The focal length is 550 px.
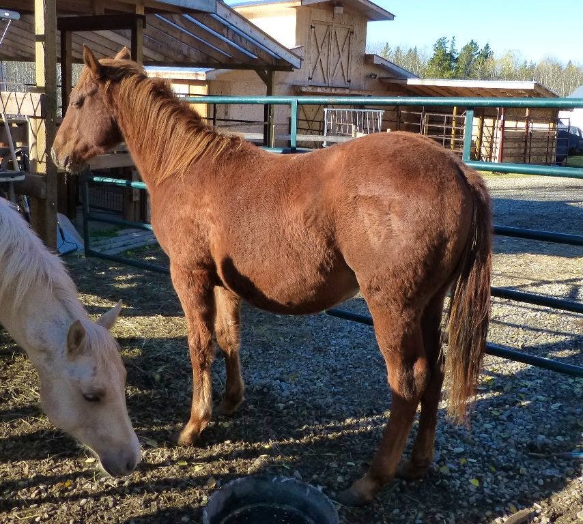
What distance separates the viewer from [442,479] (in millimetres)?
2770

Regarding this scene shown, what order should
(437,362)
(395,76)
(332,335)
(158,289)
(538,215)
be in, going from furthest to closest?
(395,76) > (538,215) > (158,289) > (332,335) > (437,362)

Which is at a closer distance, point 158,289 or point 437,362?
point 437,362

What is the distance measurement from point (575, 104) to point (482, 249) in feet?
3.83

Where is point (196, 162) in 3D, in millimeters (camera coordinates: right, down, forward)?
(-534, -561, 3088)

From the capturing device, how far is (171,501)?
2574 millimetres

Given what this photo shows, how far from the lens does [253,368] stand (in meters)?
4.02

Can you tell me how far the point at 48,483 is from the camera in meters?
2.68

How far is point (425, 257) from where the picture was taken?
228 cm

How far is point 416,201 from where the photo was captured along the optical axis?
88.7 inches

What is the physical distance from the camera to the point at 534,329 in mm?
4930

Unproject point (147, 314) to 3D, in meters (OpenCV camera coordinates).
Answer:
(-1.33, 0.48, 5.03)

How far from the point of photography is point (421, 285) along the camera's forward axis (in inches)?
92.1

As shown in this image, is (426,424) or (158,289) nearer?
(426,424)

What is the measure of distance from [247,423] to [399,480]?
0.97 m

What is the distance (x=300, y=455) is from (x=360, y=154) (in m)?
1.64

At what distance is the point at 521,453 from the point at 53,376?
2.44 metres

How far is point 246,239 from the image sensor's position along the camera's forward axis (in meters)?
2.73

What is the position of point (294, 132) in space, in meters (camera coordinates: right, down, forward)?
(0.02, -1.01, 4.26)

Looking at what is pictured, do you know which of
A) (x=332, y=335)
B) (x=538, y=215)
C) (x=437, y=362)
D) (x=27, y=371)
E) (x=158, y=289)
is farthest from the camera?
(x=538, y=215)

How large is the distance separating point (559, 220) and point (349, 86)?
1083cm

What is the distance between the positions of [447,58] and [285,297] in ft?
140

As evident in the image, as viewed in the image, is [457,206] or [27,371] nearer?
[457,206]
